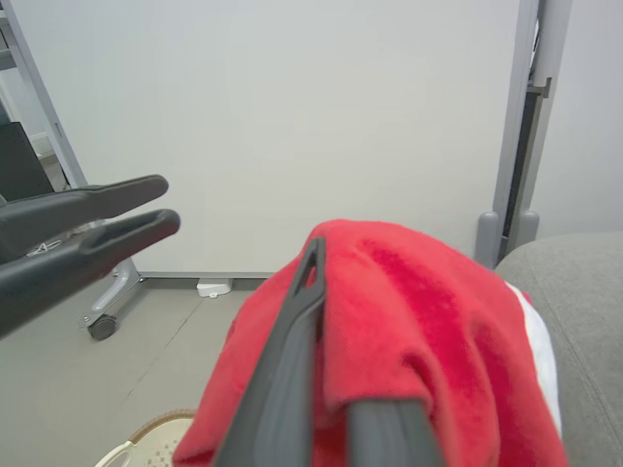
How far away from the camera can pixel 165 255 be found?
89.6 centimetres

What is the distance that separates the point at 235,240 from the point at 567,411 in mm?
723

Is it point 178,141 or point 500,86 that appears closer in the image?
point 500,86

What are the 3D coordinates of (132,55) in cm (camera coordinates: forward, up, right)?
(63.5, 35.3, -35.4)

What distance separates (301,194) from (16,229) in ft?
1.977

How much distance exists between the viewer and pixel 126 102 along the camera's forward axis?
2.255 ft

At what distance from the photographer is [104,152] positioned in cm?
76.3

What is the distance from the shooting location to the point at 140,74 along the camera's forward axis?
0.651 meters

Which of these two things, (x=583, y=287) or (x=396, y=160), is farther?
(x=396, y=160)

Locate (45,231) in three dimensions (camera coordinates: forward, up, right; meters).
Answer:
(0.135, 0.001, -0.111)

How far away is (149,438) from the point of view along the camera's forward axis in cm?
44.5

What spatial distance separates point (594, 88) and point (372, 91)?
1.270ft

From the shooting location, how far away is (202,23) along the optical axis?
0.580 metres

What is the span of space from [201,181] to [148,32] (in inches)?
12.00

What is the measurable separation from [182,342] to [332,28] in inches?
29.65

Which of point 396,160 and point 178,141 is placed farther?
point 178,141

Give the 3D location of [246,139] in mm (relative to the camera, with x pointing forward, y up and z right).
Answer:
(676, 199, -137)

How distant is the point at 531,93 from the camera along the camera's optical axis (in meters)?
0.529

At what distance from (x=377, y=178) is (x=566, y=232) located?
432 mm

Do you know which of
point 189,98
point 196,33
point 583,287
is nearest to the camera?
point 583,287

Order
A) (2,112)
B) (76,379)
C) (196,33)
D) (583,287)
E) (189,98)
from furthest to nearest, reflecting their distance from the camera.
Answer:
(2,112) > (76,379) > (189,98) > (196,33) > (583,287)

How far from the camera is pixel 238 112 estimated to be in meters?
0.650

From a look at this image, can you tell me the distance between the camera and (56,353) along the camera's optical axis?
0.814m
